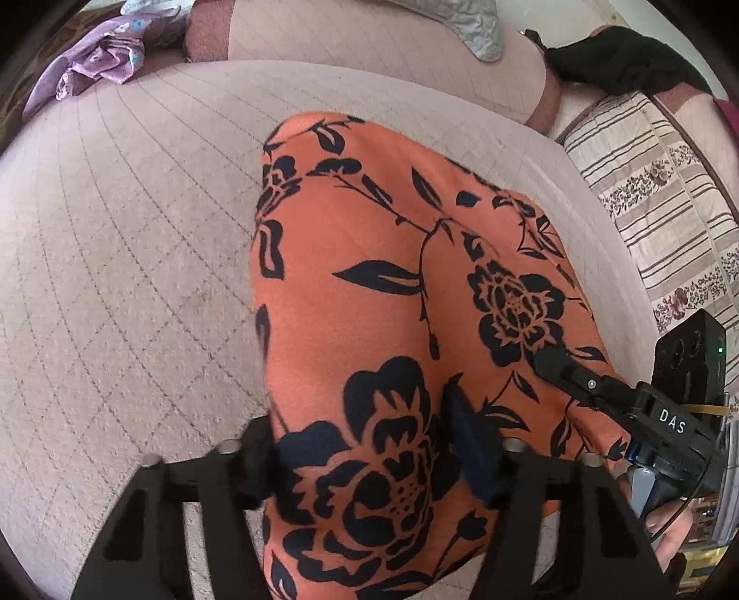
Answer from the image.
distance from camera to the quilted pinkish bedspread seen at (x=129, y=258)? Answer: ~12.8 centimeters
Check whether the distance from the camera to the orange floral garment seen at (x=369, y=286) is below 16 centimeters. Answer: yep
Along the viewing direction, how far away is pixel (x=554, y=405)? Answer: ~12.4 centimeters
